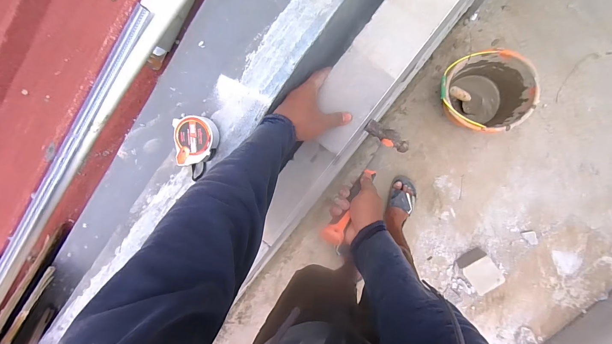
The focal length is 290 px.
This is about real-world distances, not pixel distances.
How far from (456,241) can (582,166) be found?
59.1 centimetres

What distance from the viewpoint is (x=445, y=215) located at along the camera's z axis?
130.2 centimetres

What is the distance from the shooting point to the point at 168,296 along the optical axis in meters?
0.242

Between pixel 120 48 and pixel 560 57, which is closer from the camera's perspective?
pixel 120 48

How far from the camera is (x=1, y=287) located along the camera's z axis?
668 mm

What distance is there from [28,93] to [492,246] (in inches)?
66.10

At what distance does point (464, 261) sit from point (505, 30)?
1.004m

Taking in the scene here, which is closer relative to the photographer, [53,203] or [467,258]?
[53,203]

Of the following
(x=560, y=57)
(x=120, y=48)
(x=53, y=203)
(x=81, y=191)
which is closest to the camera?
(x=120, y=48)

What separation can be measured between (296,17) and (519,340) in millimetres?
1586

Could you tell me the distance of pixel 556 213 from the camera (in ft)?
3.994

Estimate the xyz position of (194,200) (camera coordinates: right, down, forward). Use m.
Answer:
(-0.123, 0.031, 0.317)

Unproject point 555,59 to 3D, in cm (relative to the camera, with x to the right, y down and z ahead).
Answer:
(102.8, -46.2, 118.2)

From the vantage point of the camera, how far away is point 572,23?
114.6cm

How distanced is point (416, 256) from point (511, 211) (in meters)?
0.450

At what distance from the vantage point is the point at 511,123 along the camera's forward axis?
1048 mm

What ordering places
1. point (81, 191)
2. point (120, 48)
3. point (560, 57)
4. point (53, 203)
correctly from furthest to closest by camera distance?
point (560, 57), point (81, 191), point (53, 203), point (120, 48)

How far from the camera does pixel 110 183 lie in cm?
56.2

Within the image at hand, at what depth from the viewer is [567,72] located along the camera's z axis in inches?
46.33

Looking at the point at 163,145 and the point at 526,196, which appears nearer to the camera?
the point at 163,145

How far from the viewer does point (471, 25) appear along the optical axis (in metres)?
1.241

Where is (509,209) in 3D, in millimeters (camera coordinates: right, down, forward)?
(886, 163, 1254)

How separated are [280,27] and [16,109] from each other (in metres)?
0.735
